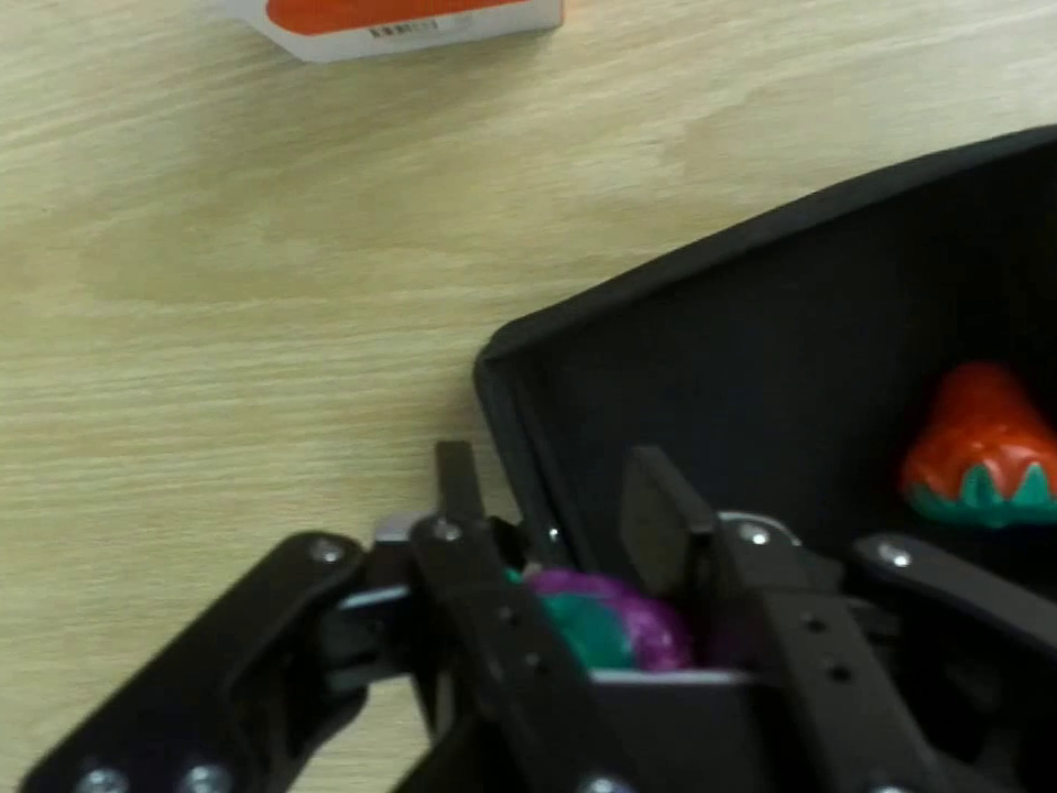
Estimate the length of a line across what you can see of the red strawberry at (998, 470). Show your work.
True size ≈ 4.2 cm
Endpoints: (972, 525), (1032, 403)
Apparent size = √((1032 - 972)² + (525 - 403)²) = 136 px
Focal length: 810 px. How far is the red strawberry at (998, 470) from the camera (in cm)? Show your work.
Depth = focal length · true size / apparent size = 810 · 4.2 / 136 = 25.0 cm
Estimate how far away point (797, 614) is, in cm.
9.9
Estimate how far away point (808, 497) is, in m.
0.279
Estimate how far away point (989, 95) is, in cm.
25.5
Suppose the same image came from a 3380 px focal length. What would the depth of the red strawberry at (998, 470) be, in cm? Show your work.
Depth = focal length · true size / apparent size = 3380 · 4.2 / 136 = 104.4 cm
